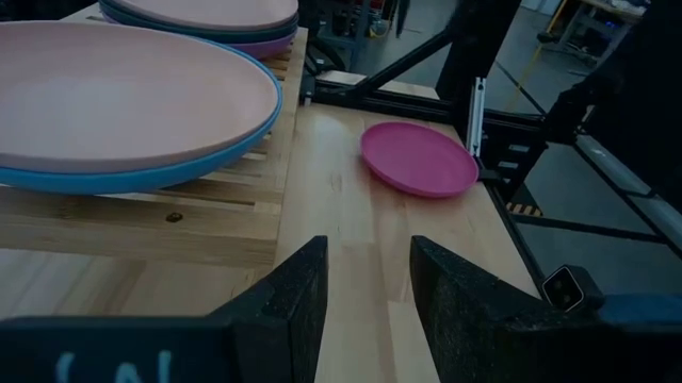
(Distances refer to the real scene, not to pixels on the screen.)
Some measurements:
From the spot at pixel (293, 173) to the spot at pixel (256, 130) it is 12.3 inches.
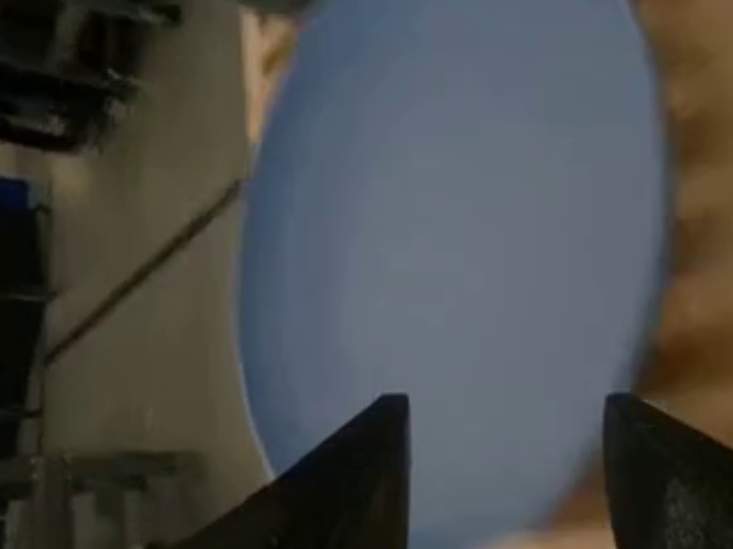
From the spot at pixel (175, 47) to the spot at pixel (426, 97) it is 150.6 inches.
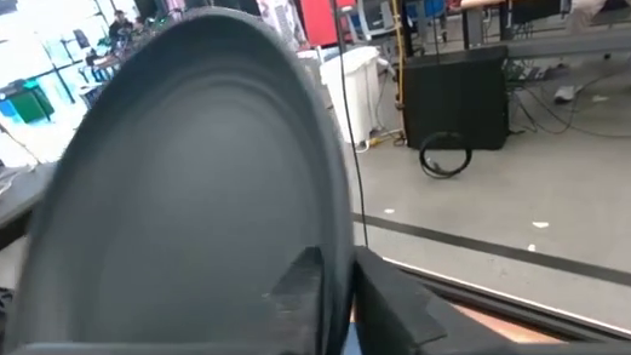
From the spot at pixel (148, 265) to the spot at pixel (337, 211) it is 4.3 inches.
